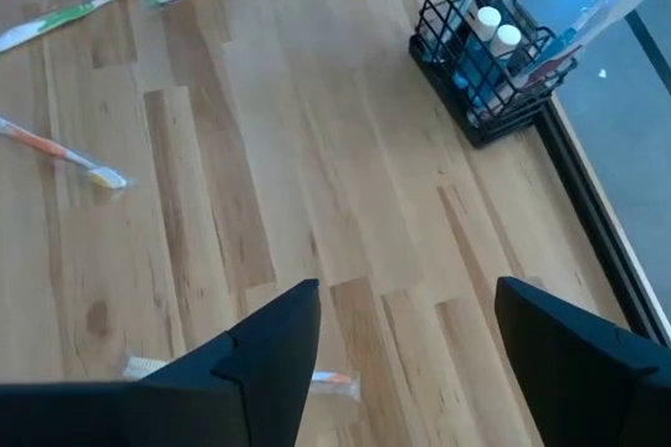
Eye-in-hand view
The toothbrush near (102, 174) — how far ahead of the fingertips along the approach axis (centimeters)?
27 cm

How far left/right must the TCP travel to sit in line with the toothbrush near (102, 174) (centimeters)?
27 cm left

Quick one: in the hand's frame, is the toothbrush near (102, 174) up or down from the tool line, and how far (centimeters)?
3 cm down

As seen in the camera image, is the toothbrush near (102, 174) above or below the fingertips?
above

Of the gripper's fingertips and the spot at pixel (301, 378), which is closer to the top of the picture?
the gripper's fingertips

